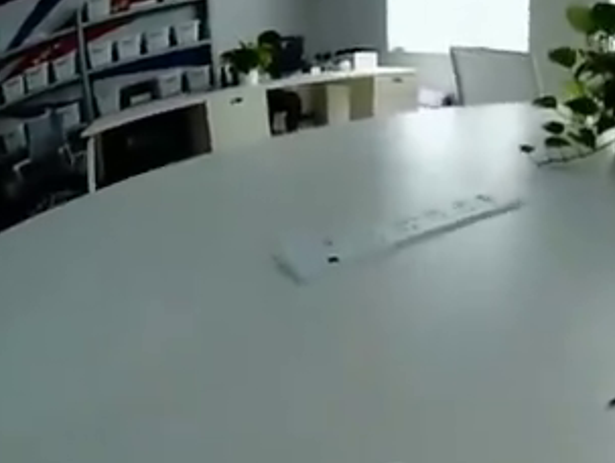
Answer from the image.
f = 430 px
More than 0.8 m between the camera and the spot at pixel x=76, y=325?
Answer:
no
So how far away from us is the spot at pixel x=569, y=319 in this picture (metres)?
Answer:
0.266 m
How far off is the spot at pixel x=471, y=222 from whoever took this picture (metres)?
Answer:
0.430 m
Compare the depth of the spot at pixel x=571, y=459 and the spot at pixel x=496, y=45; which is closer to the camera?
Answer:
the spot at pixel x=571, y=459
